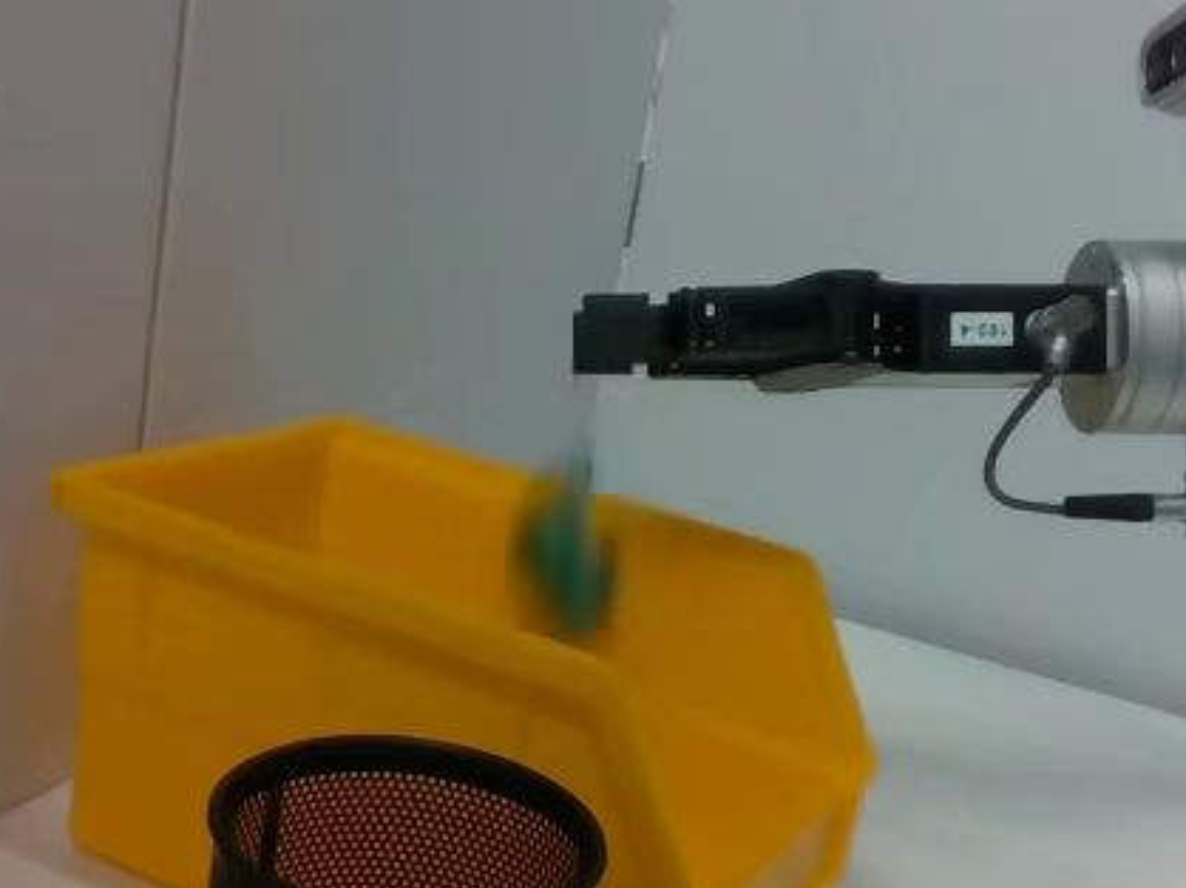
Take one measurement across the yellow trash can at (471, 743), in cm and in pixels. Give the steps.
Actual size ≈ 23.9 cm
Edge pixels: (80, 626), (846, 856)
Apparent size = √((846 - 80)² + (856 - 626)²) = 800 px
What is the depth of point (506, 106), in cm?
73.6
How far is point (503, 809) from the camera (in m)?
0.394
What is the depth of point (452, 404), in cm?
76.5
